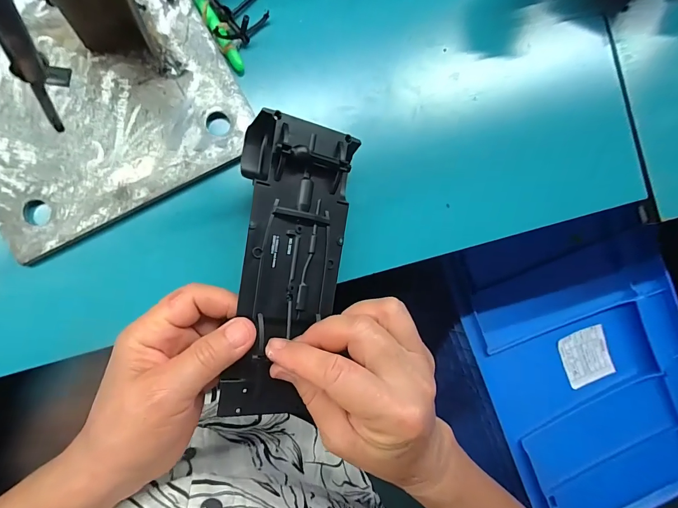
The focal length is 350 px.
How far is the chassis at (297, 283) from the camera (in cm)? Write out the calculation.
Edges: (303, 119), (253, 414)
True size ≈ 20.1 cm
Size in the image = √((303 - 253)² + (414 - 119)²) = 299 px
Distance = focal length × true size / size in the image = 350 × 20.1 / 299 = 23.5 cm
